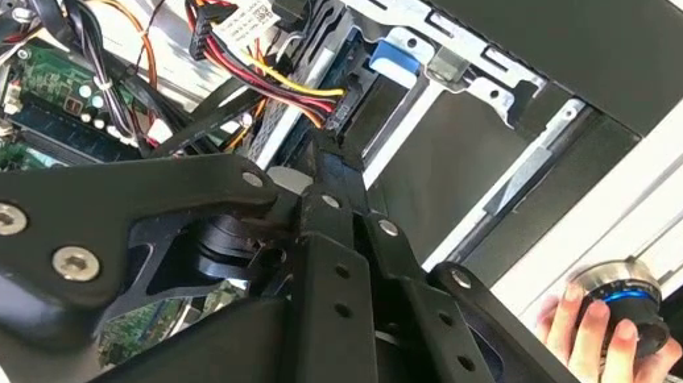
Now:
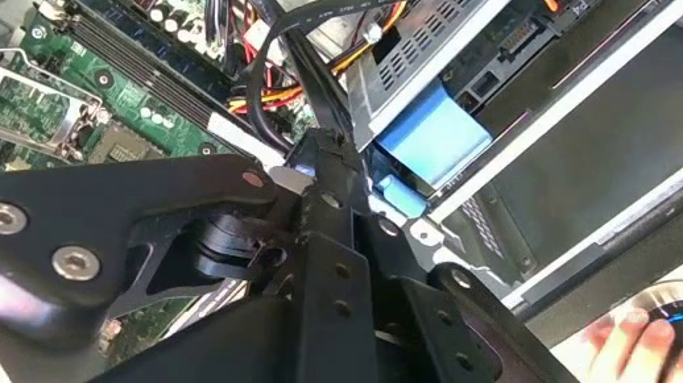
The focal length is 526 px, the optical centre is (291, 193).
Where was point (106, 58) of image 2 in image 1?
[55, 157]
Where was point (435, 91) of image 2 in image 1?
hidden
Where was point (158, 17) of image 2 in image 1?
[88, 119]
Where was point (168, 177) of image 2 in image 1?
on the gripper
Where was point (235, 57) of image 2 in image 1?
[148, 147]
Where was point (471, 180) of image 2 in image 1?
hidden
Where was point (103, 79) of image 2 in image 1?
hidden
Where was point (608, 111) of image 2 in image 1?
[458, 152]
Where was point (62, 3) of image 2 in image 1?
[9, 120]
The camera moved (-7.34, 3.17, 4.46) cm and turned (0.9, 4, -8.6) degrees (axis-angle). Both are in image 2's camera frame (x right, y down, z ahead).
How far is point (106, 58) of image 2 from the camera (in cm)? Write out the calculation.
In image 1: (55, 157)
Lens distortion: small
Without the rotation = (55, 157) rotated by (-0.9, -4, 8.6) degrees = (18, 125)
Parallax in x = 18 - 106 = -88 px
Pixels from centre = 18 - 291 = -273 px
Depth = (focal length × move right - pixels from centre × move ahead) / parallax = (526 × (-7.34) - (-273) × 4.46) / (-88) = (-3860.84 - (-1217.58)) / (-88) = -2643.26 / (-88) = 30.0 cm
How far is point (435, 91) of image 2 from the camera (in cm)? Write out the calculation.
In image 1: hidden, so can't triangulate
Estimated depth ≈ 17.2 cm
